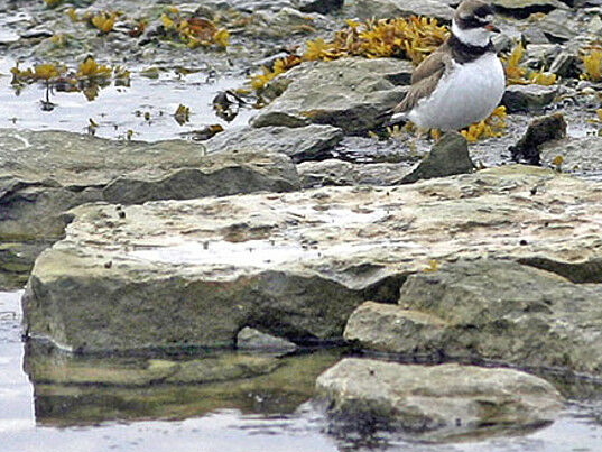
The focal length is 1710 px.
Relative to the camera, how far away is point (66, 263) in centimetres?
880

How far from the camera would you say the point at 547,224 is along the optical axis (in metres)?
9.44

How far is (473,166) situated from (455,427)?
4.46 m

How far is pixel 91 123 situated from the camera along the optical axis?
588 inches

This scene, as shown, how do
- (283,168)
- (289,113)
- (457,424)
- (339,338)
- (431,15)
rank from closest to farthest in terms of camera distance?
(457,424) < (339,338) < (283,168) < (289,113) < (431,15)

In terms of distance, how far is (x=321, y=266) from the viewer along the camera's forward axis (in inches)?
349

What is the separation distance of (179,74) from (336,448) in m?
10.1

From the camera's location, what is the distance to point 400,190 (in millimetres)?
10280

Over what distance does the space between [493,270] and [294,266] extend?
3.38 feet

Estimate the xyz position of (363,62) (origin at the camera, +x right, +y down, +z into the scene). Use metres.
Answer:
(0.55, -1.43, 14.96)

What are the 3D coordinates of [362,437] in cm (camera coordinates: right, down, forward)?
(26, 91, 734)

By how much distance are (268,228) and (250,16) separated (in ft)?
30.6

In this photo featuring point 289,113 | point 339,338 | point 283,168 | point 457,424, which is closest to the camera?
point 457,424

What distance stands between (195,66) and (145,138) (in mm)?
2970

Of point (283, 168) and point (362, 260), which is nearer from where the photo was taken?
point (362, 260)

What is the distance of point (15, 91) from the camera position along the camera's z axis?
16440 mm

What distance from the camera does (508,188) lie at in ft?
33.4

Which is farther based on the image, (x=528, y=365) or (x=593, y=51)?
(x=593, y=51)

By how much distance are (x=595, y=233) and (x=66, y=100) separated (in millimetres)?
7939

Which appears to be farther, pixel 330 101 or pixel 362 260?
pixel 330 101

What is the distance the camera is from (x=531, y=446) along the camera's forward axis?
721 centimetres

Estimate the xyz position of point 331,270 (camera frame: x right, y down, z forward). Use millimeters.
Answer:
(156, 232, 8828)

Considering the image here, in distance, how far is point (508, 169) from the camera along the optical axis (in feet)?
38.2
